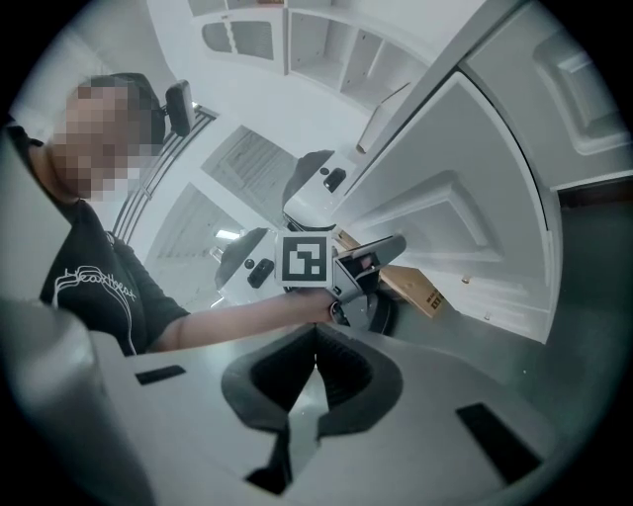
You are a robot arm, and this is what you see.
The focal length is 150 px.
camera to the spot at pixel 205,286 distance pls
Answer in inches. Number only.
157.8
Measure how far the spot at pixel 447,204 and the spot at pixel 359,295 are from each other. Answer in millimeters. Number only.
137
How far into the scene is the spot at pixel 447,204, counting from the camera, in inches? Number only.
4.0
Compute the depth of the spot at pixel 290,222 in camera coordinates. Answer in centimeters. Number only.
115.8
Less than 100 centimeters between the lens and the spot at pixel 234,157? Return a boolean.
False
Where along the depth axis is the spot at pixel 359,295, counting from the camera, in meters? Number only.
0.177
